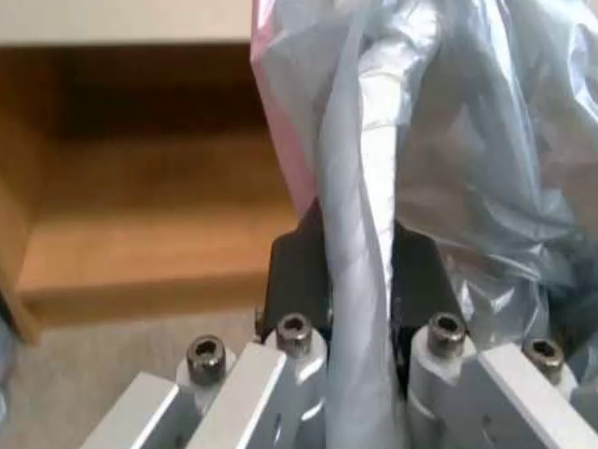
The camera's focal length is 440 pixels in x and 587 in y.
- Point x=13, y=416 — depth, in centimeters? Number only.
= 47.0
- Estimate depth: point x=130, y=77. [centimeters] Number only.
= 66.9
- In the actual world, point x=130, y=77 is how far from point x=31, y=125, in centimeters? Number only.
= 17.9
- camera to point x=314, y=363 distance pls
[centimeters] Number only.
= 9.4
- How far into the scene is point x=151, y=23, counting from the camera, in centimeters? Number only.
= 32.6
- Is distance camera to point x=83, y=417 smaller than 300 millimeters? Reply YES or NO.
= NO.
